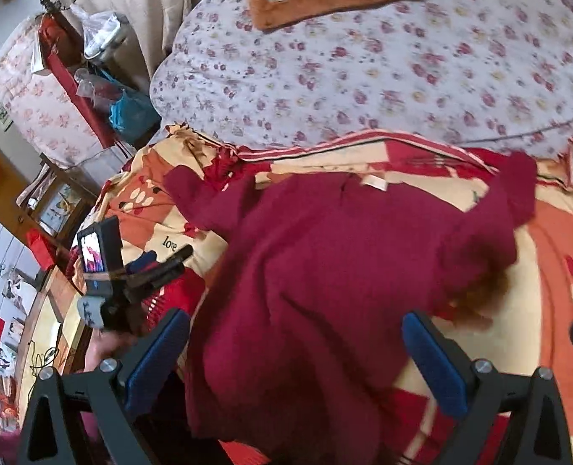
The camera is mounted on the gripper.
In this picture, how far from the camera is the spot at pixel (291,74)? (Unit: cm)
Close to 51.1 cm.
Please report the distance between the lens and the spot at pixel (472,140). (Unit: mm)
Depth: 359 mm.
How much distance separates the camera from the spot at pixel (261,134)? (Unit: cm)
Roughly 61.5 cm from the viewpoint.
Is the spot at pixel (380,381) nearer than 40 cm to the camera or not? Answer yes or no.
Yes
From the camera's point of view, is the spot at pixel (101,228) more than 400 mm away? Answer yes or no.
No
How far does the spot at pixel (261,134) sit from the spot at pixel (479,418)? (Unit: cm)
About 65.7 cm, straight-line.
